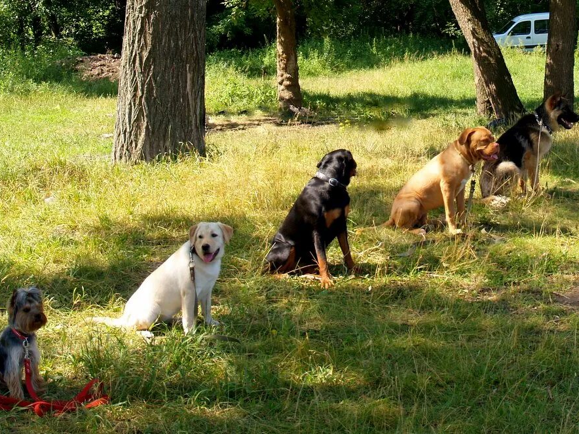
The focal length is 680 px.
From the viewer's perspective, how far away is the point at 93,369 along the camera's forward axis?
14.5 feet

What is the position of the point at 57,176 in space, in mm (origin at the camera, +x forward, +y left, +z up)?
(8980, 3074, 538)

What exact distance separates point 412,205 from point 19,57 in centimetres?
1748

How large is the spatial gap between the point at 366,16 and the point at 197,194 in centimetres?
2842

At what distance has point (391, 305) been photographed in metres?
5.79

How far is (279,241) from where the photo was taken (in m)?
6.49

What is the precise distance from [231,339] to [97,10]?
28343mm

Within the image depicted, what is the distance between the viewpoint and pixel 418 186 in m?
7.69

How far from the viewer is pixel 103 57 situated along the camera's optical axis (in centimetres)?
2461

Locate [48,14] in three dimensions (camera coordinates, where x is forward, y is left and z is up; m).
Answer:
(28.98, 10.31, 8.65)

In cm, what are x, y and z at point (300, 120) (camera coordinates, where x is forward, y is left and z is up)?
(1601, -27, 226)

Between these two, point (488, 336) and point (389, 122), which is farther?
point (389, 122)

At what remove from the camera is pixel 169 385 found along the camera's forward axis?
4.39 m

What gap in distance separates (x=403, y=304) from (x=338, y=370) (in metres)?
1.41

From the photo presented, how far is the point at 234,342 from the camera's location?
16.3 feet

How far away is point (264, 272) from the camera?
6.44 metres

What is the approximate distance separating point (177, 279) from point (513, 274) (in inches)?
130

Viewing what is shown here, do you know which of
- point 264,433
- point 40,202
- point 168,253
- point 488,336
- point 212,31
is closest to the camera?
point 264,433

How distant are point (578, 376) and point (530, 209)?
4.17 m

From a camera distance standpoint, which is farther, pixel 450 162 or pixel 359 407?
pixel 450 162

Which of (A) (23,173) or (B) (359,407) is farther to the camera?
(A) (23,173)

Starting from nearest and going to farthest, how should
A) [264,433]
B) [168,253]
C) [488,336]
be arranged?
[264,433] < [488,336] < [168,253]

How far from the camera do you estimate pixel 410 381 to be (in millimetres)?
4445
